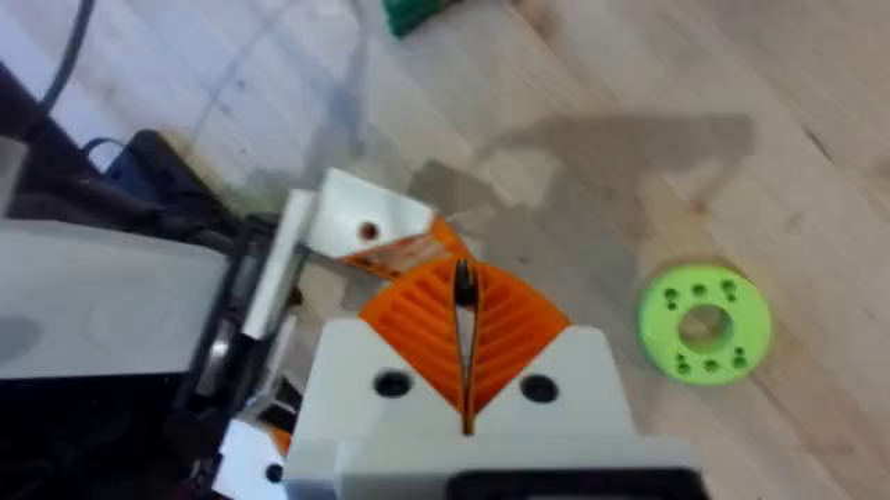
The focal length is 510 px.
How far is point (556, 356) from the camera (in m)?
0.124
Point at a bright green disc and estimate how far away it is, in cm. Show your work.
Position in the image: (705, 361)
Endpoints: (705, 265), (705, 384)
Span in the image = 384 − 265 = 119 px
Physical span ≈ 8.9 cm
Depth = focal length × physical span ÷ span in the image = 510 × 8.9 ÷ 119 = 38.1 cm
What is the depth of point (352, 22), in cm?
39.1
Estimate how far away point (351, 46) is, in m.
0.394
